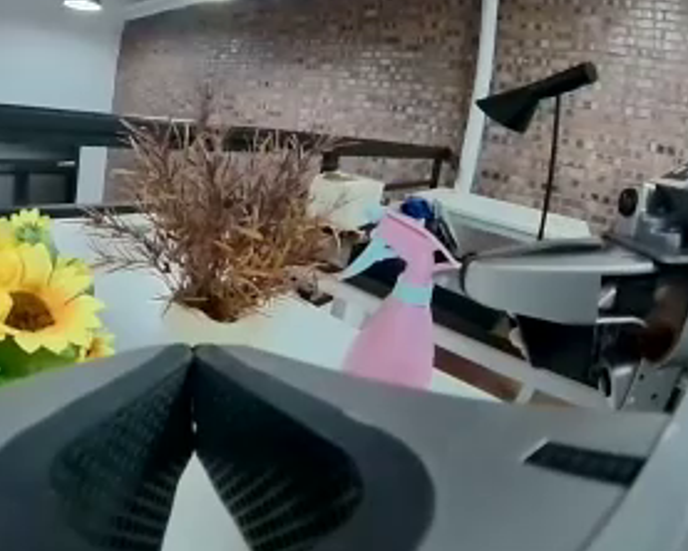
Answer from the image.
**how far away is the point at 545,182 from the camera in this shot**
It's 274.3 centimetres away.

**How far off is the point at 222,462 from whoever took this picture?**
10.4 centimetres or so.

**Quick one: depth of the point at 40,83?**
The point at 40,83 sits about 323.8 centimetres away.

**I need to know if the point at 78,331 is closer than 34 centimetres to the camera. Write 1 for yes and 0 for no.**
1

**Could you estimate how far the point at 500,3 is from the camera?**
The depth is 250.2 centimetres.

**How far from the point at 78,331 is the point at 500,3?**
About 339.4 centimetres apart.

